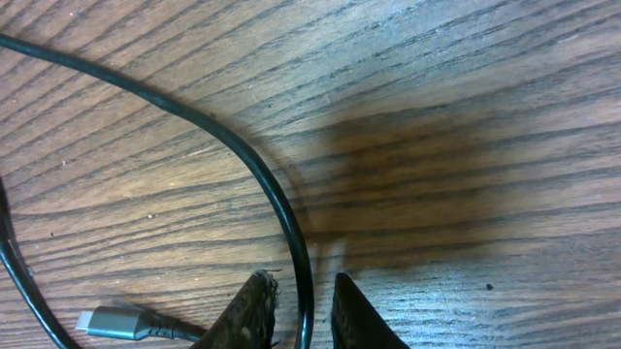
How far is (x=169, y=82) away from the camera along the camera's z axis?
113 millimetres

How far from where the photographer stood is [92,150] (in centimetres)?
12.8

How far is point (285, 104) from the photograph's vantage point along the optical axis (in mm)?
103

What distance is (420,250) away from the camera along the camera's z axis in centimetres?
10.0

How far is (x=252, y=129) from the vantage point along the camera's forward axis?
0.108m

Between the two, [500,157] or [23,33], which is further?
[23,33]

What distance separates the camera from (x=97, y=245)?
0.449ft

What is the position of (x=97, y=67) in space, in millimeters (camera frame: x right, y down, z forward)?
(-80, -40, 118)

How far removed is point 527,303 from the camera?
0.095 m

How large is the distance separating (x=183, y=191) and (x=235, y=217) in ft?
0.075

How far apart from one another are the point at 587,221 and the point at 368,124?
6.7cm

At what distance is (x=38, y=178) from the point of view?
13.9cm

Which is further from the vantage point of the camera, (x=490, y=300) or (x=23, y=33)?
(x=23, y=33)

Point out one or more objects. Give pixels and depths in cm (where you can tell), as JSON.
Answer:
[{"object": "loop cable", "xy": [281, 208]}, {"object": "silver plug", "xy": [116, 323], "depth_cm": 13.2}]

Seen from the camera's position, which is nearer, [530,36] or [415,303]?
[530,36]

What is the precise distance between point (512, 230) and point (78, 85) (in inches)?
6.45

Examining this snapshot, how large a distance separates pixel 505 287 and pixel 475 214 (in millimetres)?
25

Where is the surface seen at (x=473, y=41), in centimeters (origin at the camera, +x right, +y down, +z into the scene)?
(4.6, -3.6, 8.6)
